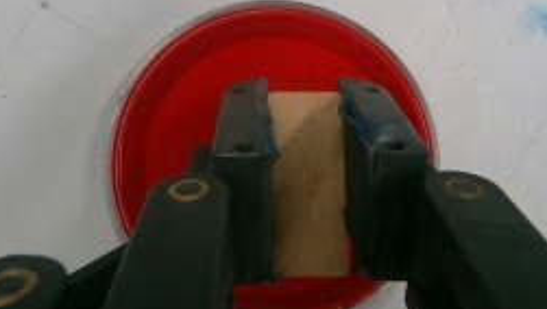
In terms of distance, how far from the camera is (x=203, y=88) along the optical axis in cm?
11.3

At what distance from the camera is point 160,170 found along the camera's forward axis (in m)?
0.111

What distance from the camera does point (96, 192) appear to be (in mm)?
122

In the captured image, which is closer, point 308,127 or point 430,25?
point 308,127

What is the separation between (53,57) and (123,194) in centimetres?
4.5

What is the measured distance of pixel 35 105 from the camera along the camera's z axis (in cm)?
12.3

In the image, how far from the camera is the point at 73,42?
0.409 ft

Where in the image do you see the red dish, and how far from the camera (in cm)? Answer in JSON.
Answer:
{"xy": [175, 96], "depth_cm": 11.2}

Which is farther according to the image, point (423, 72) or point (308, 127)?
point (423, 72)

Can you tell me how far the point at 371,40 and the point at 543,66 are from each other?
55 millimetres

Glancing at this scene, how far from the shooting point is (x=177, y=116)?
11.2 centimetres

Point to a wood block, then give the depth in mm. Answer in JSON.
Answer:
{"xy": [310, 186], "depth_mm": 93}

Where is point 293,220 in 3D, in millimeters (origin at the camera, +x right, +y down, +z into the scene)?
(4, 13, 94)

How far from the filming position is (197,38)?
11.1 cm

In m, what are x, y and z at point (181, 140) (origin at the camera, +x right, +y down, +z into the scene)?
(-0.022, -0.003, 0.112)

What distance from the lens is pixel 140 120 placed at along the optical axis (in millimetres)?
110

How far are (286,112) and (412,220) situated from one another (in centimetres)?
3.2

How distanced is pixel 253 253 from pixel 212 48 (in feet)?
0.175

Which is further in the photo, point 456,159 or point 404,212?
point 456,159
